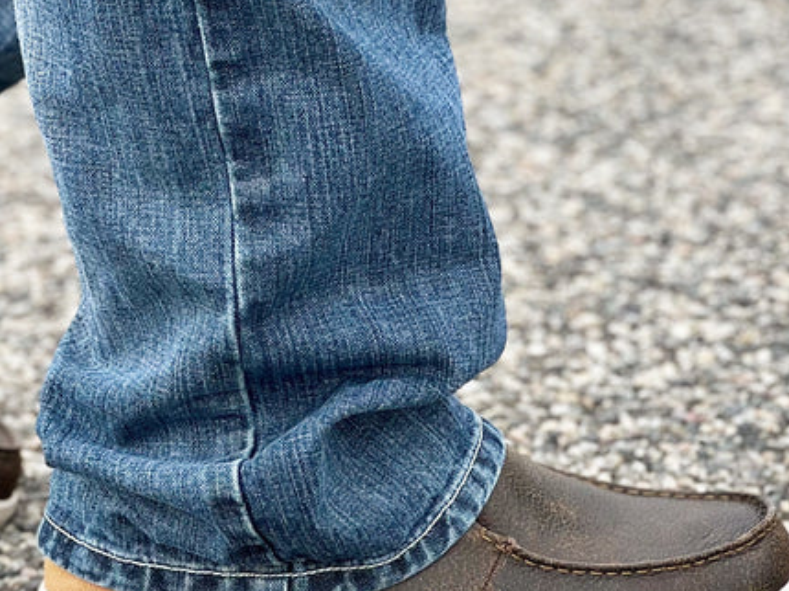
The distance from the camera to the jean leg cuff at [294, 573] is 128.2cm.
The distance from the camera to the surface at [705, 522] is 132.2cm.
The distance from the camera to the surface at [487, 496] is 129.6cm.
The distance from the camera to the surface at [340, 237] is 121.3cm.
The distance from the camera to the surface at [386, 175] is 121.2cm.
